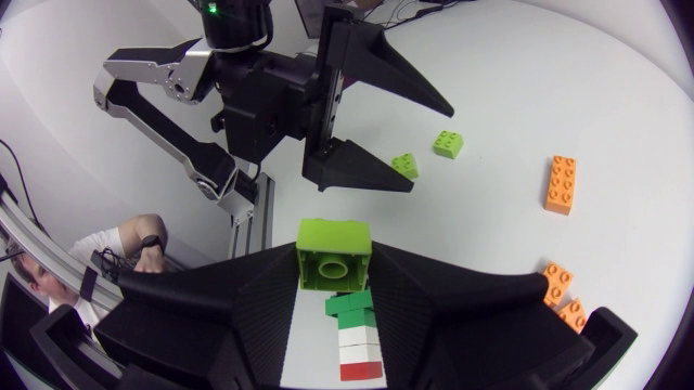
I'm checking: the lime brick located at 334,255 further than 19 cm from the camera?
nope
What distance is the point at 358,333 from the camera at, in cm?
21.1 cm
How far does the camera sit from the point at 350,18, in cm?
13.2 cm
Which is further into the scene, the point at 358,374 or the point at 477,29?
the point at 477,29
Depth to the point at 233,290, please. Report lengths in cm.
4.4 cm
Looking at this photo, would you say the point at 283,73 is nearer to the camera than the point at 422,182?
yep
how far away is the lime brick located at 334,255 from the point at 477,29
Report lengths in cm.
65.2 cm
